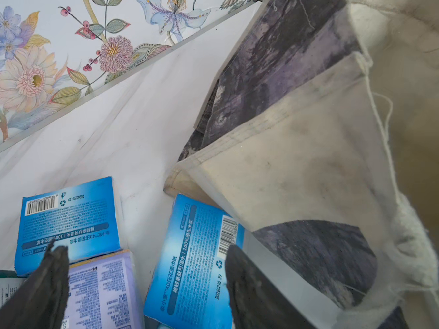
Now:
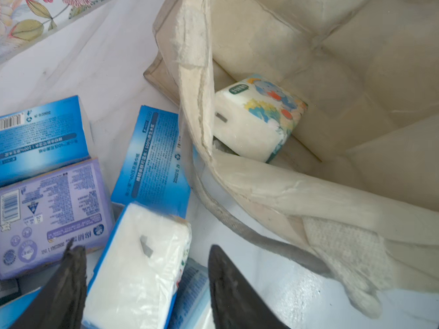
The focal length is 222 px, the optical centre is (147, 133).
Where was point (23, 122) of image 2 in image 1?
[57, 206]
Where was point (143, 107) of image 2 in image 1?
[179, 197]
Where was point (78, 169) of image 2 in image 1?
[109, 263]
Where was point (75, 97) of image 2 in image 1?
[109, 179]
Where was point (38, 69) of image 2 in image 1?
[74, 136]
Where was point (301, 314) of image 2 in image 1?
out of view
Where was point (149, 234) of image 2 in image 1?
out of view
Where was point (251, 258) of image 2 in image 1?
out of view
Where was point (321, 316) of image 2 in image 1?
out of view
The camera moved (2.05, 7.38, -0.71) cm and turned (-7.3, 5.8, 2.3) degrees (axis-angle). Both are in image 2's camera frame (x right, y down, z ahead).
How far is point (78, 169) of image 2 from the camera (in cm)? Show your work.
In image 1: (109, 263)
Lens distortion: small, but non-square pixels can throw off triangulation
Depth ~ 29.3 cm
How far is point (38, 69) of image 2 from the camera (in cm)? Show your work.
In image 1: (74, 136)
Lens distortion: small, but non-square pixels can throw off triangulation
Depth ~ 43.1 cm
